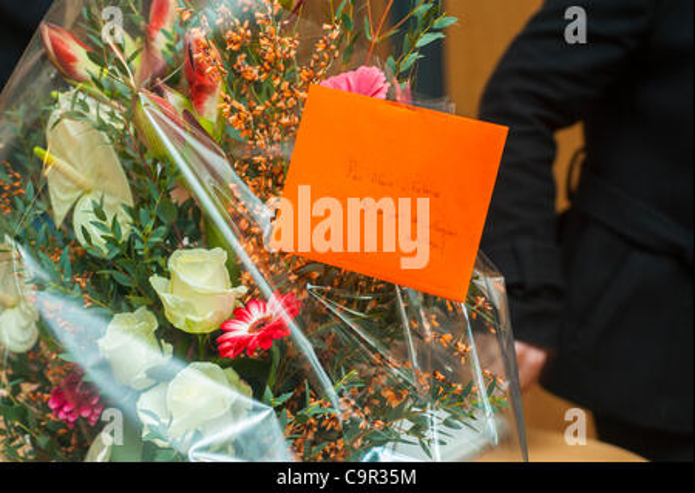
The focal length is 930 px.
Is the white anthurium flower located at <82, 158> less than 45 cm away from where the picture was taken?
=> no
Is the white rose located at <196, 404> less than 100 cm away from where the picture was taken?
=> yes
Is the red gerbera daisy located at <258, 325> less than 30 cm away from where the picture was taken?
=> no
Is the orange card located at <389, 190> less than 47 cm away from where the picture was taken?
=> no
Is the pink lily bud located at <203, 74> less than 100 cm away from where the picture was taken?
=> yes
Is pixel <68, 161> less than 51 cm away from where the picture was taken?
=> no
